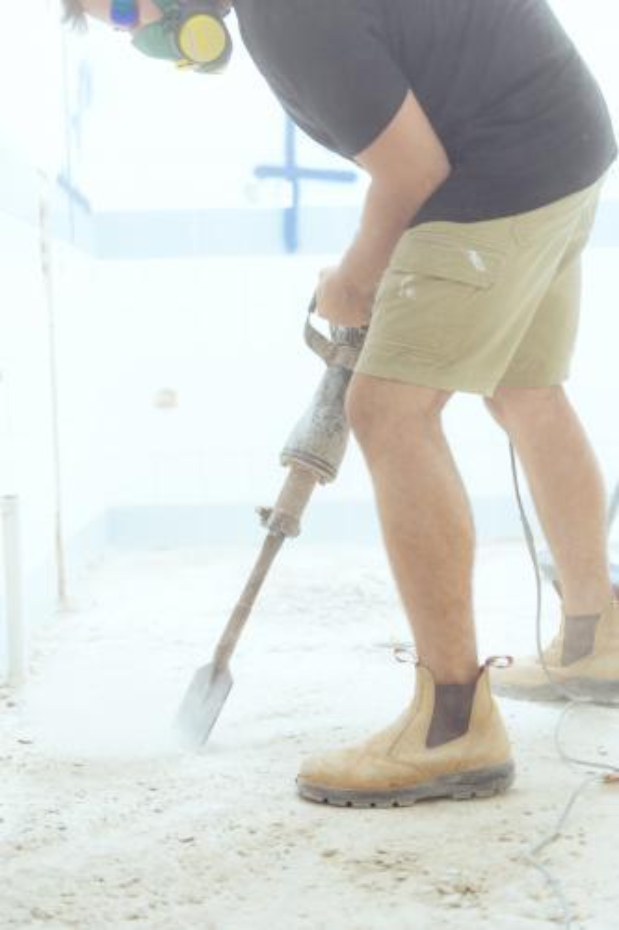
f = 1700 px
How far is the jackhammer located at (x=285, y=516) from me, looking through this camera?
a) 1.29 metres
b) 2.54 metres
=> b
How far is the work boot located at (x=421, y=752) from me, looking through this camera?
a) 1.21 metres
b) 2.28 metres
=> b
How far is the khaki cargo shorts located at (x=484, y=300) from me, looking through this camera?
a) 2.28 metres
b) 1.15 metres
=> a
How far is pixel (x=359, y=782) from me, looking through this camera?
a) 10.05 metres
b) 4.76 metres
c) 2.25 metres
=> c
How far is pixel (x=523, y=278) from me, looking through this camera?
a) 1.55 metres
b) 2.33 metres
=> b
